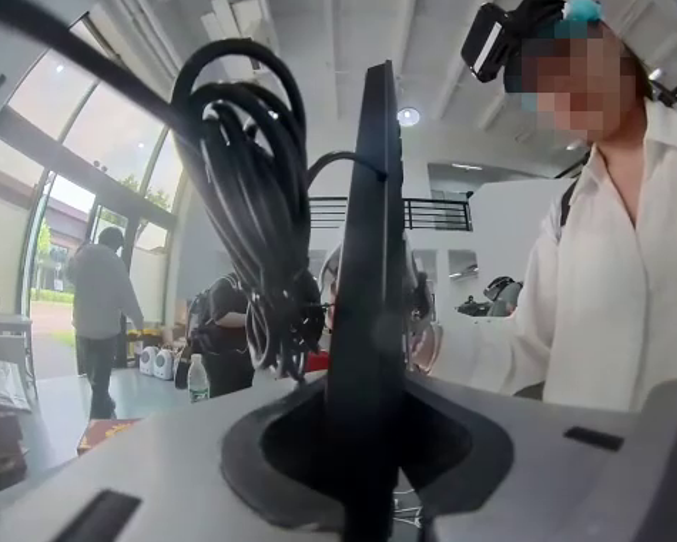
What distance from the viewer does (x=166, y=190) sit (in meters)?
3.52

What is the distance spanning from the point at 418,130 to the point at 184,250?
6520 millimetres

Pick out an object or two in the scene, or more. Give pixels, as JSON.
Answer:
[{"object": "keyboard", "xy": [371, 311]}]

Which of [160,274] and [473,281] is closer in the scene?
[160,274]

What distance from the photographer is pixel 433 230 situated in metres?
4.65

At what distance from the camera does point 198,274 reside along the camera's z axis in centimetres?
415.0

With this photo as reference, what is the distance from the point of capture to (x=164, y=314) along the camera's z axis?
11.363 feet

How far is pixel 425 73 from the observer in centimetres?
376.3

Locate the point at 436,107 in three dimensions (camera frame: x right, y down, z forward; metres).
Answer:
(2.595, -4.463, 4.605)

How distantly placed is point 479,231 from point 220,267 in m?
6.09

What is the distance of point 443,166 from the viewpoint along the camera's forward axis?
5217 millimetres

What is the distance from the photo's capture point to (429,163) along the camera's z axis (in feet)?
16.83

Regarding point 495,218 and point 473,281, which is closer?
point 495,218

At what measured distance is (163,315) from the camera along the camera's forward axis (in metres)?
3.46

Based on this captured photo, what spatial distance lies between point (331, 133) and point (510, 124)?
562.8 cm

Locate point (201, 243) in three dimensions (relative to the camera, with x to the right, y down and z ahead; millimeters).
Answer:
(-2957, -577, 4273)

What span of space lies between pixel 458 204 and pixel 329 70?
14.525 ft
